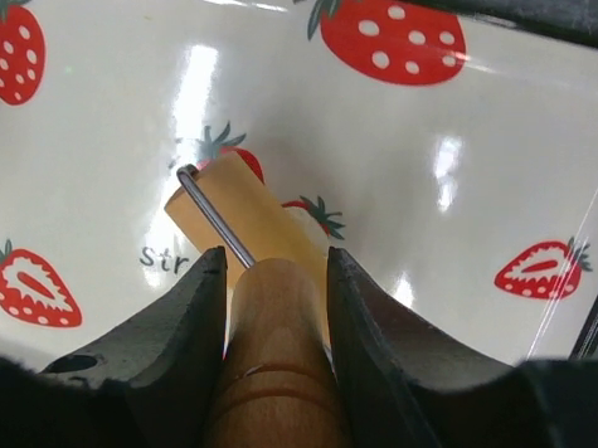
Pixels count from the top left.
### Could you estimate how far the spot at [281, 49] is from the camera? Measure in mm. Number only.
256

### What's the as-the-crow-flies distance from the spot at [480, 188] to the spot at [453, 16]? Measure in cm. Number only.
8.1

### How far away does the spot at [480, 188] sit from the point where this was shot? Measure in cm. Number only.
26.3

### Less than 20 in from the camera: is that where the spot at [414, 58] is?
Yes

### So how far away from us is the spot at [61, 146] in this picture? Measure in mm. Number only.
287

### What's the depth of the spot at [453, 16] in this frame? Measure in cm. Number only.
23.6

